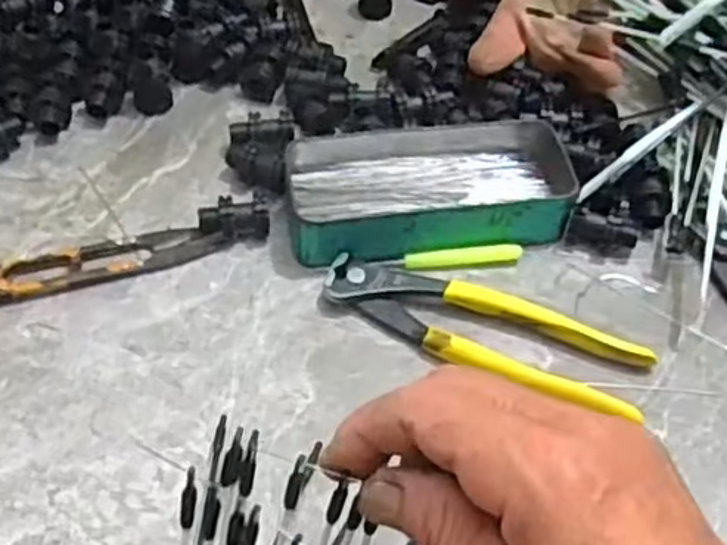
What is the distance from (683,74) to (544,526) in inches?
16.52

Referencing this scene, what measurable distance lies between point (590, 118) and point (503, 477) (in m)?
0.36

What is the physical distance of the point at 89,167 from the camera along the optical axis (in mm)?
525

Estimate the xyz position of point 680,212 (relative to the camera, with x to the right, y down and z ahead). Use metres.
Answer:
(0.178, -0.034, 0.495)

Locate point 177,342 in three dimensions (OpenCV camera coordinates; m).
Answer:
(-0.092, 0.035, 0.444)

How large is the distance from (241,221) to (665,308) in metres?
0.23

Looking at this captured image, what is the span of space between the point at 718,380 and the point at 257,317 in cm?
23.5

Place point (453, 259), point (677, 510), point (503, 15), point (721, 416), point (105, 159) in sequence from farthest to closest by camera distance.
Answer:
1. point (503, 15)
2. point (105, 159)
3. point (453, 259)
4. point (721, 416)
5. point (677, 510)

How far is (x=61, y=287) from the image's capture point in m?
0.46

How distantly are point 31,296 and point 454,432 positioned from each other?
0.30 metres

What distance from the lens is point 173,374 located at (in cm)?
43.3

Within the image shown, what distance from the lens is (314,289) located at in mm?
467

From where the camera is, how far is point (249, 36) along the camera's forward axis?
58.1 centimetres

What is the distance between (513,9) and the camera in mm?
588

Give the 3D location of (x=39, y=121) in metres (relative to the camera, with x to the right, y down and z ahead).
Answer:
(-0.189, -0.088, 0.526)

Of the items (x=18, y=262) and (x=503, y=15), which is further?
(x=503, y=15)

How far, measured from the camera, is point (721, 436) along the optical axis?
1.377 feet

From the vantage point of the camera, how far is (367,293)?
453mm

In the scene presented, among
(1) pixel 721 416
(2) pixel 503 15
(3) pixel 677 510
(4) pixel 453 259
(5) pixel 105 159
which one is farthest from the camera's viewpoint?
(2) pixel 503 15

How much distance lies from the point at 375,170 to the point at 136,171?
0.14 metres

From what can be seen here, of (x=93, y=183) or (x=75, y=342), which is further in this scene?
(x=93, y=183)

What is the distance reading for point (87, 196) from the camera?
1.666 feet

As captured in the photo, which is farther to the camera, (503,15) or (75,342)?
(503,15)
